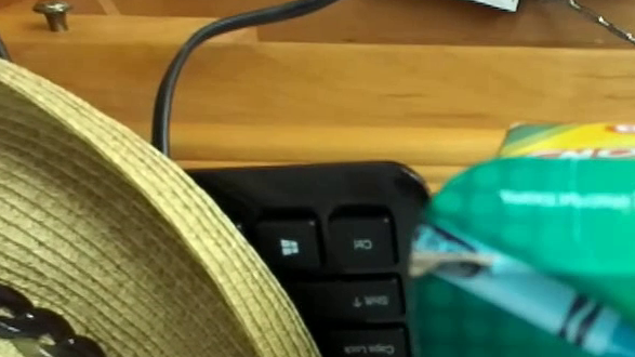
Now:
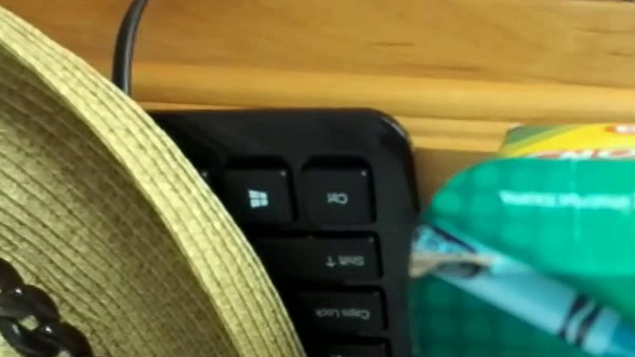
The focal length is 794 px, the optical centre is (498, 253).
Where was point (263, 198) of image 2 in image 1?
[294, 246]
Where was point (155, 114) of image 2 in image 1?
[191, 173]
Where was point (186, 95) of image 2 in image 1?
[216, 152]
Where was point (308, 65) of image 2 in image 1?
[326, 118]
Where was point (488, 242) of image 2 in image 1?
moved
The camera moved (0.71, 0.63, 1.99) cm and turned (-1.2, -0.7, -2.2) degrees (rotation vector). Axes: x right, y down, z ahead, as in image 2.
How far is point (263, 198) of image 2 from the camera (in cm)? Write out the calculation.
In image 1: (294, 246)
Lens distortion: small
Without the rotation = (294, 246) rotated by (1.2, 0.7, 2.2) degrees = (305, 222)
Disparity in x = 305 - 263 = 42 px
Pixels from centre = 305 - 498 = -193 px
Depth = (focal length * move right - pixels from centre * move ahead) / disparity = (794 * 0.71 - (-193) * 1.99) / 42 = (563.74 - (-384.07)) / 42 = 947.81 / 42 = 22.6 cm
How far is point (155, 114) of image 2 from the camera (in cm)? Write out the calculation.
In image 1: (191, 173)
Lens distortion: small
Without the rotation = (191, 173) rotated by (1.2, 0.7, 2.2) degrees = (205, 145)
Disparity in x = 205 - 155 = 50 px
Pixels from centre = 205 - 498 = -293 px
Depth = (focal length * move right - pixels from centre * move ahead) / disparity = (794 * 0.71 - (-293) * 1.99) / 50 = (563.74 - (-583.07)) / 50 = 1146.81 / 50 = 22.9 cm
